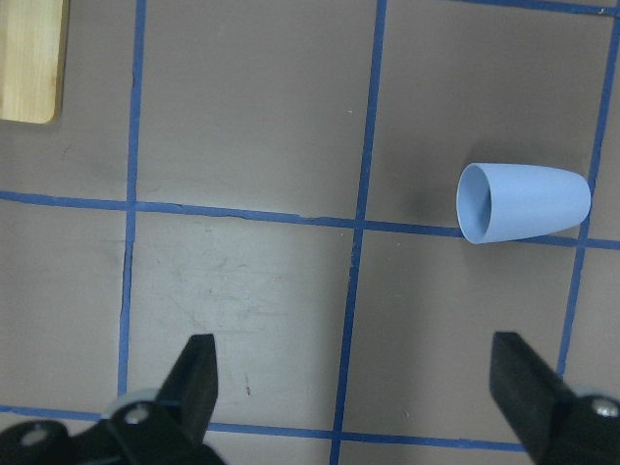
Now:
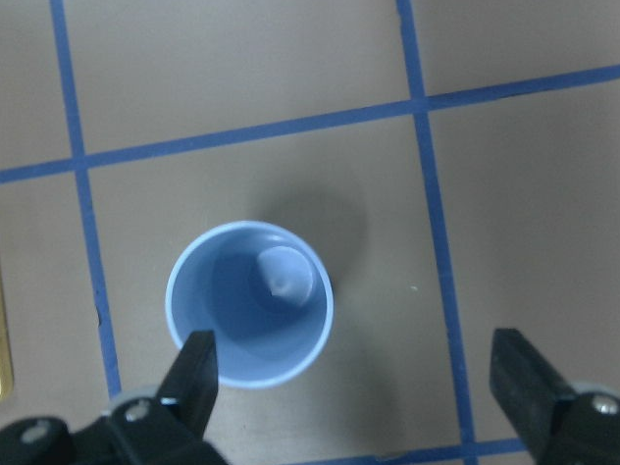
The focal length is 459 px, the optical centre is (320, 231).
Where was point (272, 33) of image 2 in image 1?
out of view
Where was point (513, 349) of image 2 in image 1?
on the gripper
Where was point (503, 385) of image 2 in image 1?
on the gripper
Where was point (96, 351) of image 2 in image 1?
[126, 103]
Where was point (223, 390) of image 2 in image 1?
[209, 151]
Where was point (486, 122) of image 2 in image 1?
[424, 12]
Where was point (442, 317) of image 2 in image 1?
[364, 135]
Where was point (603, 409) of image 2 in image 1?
on the gripper
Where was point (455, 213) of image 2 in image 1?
[389, 68]
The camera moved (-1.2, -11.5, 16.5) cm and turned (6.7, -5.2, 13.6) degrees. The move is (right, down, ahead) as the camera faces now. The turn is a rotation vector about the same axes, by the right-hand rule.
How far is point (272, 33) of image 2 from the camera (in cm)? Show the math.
In image 1: out of view, so can't triangulate
Depth ≈ 31.0 cm
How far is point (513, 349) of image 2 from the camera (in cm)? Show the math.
In image 1: it moves with the camera, so can't triangulate
Depth ≈ 12.9 cm
